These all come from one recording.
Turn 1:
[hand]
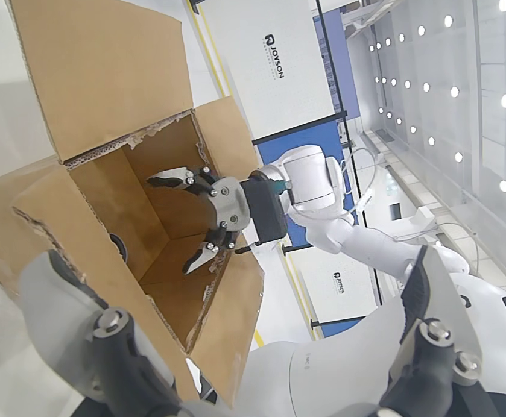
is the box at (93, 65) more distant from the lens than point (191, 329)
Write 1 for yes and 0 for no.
0

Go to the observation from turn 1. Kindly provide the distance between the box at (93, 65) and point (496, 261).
680 centimetres.

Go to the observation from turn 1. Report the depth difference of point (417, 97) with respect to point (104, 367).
647 centimetres.

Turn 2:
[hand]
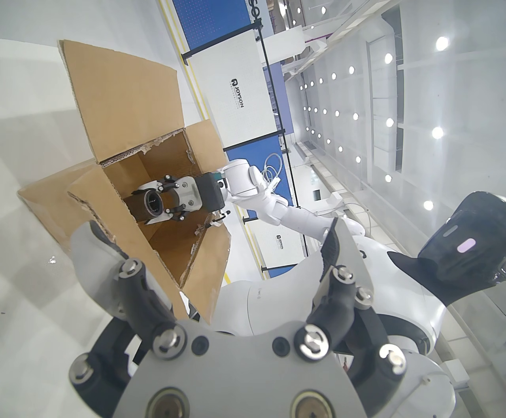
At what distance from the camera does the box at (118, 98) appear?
23 centimetres.

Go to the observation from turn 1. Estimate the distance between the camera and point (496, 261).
494 centimetres.

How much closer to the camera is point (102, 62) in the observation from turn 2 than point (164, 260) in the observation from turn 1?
34 centimetres.

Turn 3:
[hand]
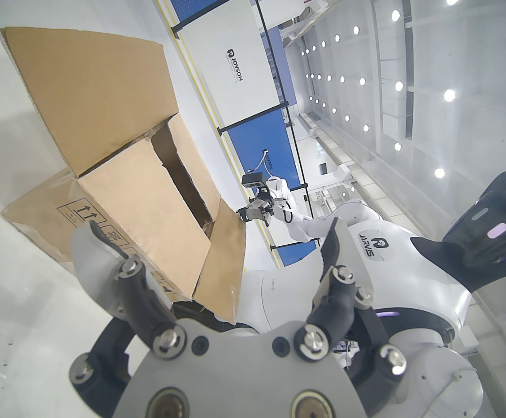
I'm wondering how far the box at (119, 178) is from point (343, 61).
755 centimetres.

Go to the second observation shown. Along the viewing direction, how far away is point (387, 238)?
512 centimetres.

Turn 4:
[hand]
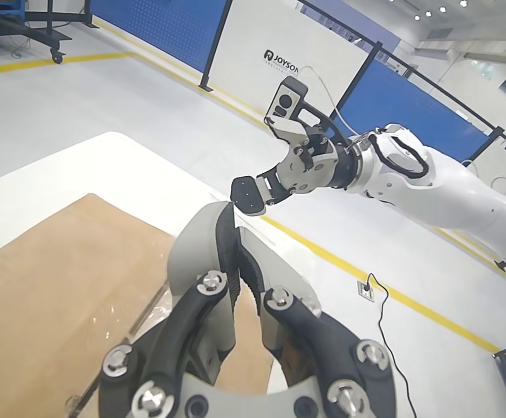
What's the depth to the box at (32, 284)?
17 centimetres.

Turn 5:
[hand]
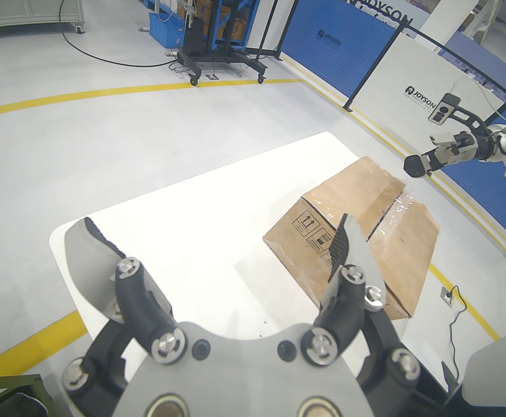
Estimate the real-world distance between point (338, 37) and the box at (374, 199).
334 centimetres.

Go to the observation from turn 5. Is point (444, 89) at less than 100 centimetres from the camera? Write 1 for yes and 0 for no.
0

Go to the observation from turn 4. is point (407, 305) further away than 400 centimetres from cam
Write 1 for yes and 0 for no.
0

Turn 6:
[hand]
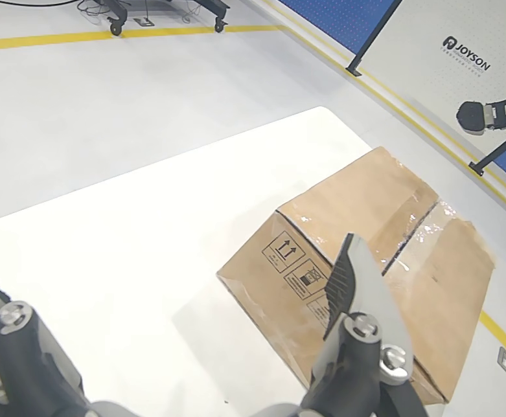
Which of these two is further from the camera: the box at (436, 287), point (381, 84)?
Point (381, 84).

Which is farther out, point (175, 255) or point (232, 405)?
Point (175, 255).

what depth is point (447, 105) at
289 centimetres.

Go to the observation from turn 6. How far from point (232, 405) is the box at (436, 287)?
27 centimetres.

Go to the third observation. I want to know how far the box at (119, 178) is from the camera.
22 centimetres.

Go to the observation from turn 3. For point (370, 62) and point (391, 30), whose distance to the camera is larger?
Point (370, 62).

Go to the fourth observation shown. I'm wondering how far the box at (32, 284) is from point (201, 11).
312 centimetres.

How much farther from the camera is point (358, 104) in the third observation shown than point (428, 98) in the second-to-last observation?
322 centimetres.

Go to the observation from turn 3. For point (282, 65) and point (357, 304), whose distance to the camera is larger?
Point (282, 65).

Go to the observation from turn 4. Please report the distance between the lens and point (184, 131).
202 centimetres.

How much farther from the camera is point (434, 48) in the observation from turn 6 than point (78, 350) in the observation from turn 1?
270 centimetres.

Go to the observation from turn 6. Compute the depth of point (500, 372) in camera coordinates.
154 centimetres.

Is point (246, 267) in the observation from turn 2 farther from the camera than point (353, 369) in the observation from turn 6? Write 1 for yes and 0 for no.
1

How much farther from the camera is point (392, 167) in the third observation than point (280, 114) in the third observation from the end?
477 centimetres.

